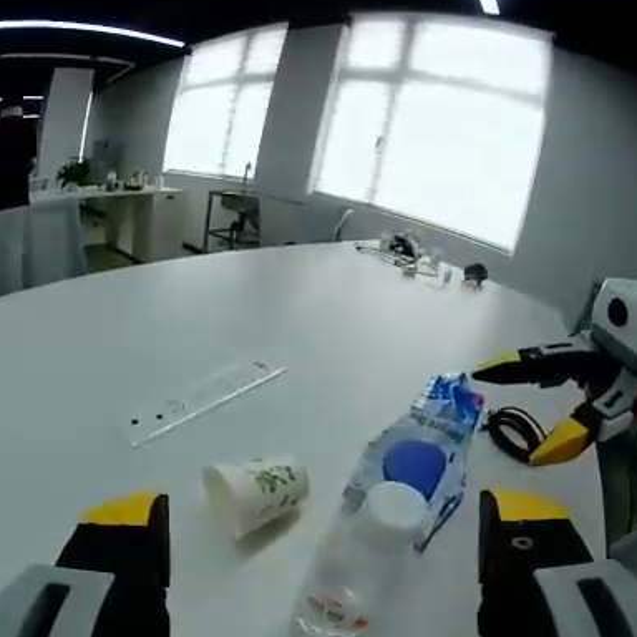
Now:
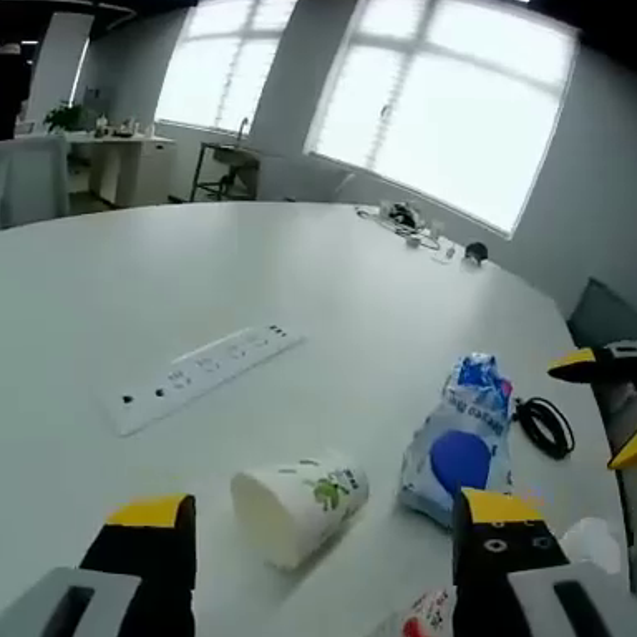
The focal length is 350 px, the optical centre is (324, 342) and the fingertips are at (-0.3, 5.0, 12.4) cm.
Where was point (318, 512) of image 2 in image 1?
[257, 493]
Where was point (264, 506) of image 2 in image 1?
[220, 489]
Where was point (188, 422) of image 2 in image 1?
[180, 437]
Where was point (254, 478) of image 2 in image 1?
[217, 469]
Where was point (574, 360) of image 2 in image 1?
[497, 362]
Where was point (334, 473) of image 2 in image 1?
[275, 468]
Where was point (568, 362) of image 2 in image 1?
[490, 364]
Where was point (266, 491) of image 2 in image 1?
[222, 478]
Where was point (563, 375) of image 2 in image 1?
[491, 378]
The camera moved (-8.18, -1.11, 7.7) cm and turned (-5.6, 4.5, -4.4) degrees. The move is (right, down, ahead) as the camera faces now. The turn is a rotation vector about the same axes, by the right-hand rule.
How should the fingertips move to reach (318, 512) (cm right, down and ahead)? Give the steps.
In image 1: (257, 493)
Lens distortion: too large to triangulate
Depth by eye: about 20.0 cm
Right of the camera: about -0.4 cm
Down from the camera: about 10.6 cm
Offset = (right, down, depth) - fingertips = (-0.4, 10.6, 20.0) - (-0.3, 5.0, 12.4) = (-0.1, 5.6, 7.6) cm
Between the fingers? no
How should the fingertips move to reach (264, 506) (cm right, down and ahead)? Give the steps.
In image 1: (220, 489)
Lens distortion: too large to triangulate
Depth by eye: about 20.1 cm
Right of the camera: about -3.8 cm
Down from the camera: about 10.4 cm
Offset = (right, down, depth) - fingertips = (-3.8, 10.4, 20.1) - (-0.3, 5.0, 12.4) = (-3.5, 5.4, 7.7) cm
Between the fingers? no
